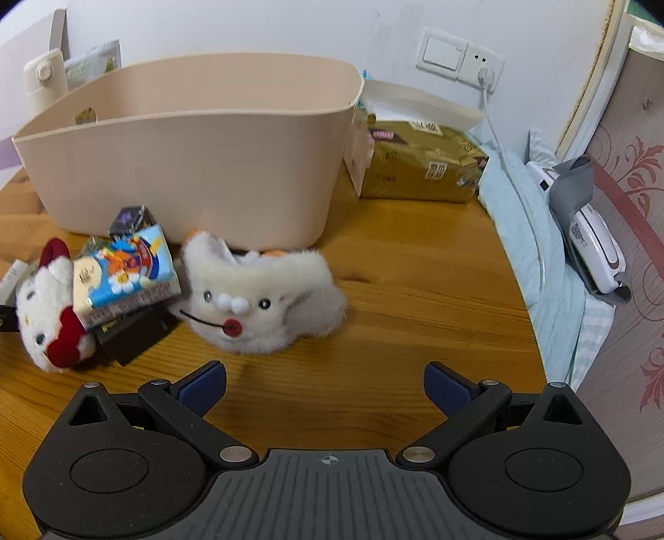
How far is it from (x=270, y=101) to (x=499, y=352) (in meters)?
0.331

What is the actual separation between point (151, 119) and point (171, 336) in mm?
133

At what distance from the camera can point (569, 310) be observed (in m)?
0.347

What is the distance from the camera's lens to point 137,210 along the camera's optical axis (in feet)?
0.577

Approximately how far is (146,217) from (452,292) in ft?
0.776

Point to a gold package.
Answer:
[419, 166]

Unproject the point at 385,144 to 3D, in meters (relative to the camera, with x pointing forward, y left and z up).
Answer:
(0.245, -0.050, 0.129)

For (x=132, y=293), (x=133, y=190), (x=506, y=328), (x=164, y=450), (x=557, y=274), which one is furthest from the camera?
(x=557, y=274)

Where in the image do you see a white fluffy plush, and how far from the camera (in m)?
(266, 303), 0.166 m

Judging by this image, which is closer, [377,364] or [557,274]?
[377,364]

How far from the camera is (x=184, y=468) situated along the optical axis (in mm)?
49

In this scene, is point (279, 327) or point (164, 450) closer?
point (164, 450)

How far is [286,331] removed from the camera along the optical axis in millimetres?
175

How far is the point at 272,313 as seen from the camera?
0.543 ft

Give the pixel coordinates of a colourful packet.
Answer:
(125,274)

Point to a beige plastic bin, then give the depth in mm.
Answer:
(199, 154), 149 mm

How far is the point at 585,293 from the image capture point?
1.138ft

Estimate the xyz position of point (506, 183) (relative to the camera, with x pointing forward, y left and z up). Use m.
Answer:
(0.345, -0.237, 0.145)

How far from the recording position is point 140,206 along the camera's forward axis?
0.582 ft

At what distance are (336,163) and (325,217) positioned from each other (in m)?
0.048

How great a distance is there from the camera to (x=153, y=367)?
16.9 cm
